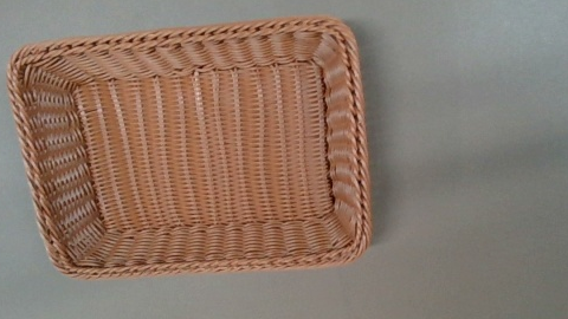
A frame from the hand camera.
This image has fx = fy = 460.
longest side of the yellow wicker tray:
344 mm
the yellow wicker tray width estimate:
244 mm
